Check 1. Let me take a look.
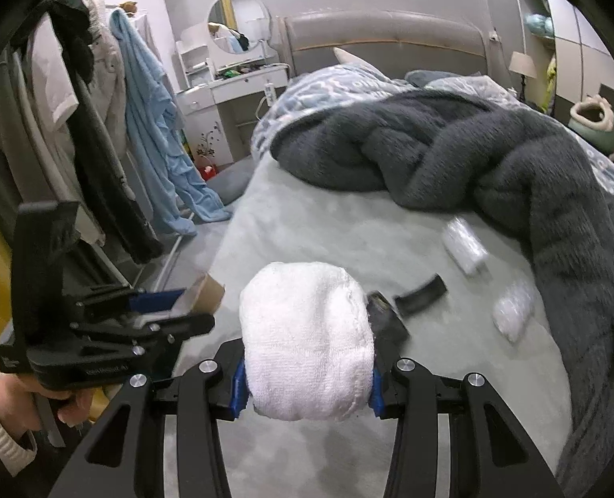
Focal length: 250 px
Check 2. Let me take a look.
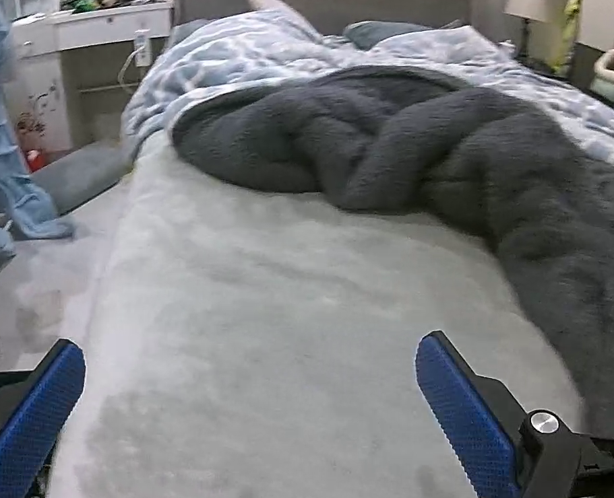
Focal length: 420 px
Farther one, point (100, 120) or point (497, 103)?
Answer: point (100, 120)
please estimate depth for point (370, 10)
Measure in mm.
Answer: 1684
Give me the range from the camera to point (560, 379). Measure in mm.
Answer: 293
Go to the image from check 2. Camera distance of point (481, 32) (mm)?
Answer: 2021
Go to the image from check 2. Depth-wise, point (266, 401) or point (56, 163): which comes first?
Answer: point (266, 401)
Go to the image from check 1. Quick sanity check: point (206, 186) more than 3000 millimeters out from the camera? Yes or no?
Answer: no
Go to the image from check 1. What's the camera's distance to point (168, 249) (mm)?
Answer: 1072
